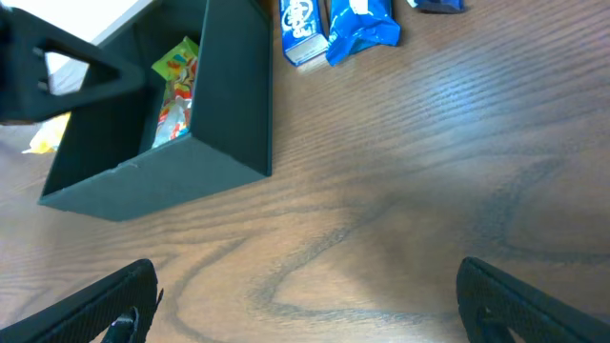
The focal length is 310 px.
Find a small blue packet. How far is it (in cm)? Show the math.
Position in the image: (365, 28)
Endpoints: (330, 32), (399, 32)
Apparent size = 399 - 330 = 69 px
True size ~ 4.8 cm
Depth = focal length * true size / apparent size = 310 * 4.8 / 69 = 21.6 cm
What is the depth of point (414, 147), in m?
0.191
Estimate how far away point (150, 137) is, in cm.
36.6
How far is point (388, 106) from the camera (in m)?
0.211
